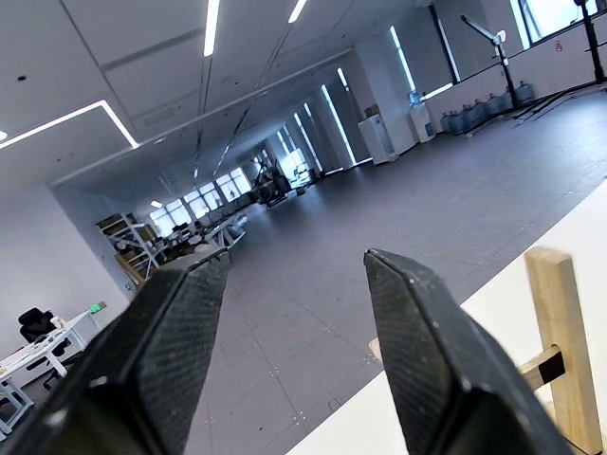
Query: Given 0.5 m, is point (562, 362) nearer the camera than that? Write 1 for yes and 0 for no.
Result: 1
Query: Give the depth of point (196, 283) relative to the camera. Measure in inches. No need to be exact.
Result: That's 3 in.
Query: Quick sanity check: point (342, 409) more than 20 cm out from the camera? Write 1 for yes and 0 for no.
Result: 1
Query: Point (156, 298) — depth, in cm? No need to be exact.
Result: Looks like 6 cm.
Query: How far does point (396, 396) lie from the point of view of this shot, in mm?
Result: 73 mm.
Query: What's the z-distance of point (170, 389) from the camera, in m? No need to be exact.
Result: Depth: 0.06 m.
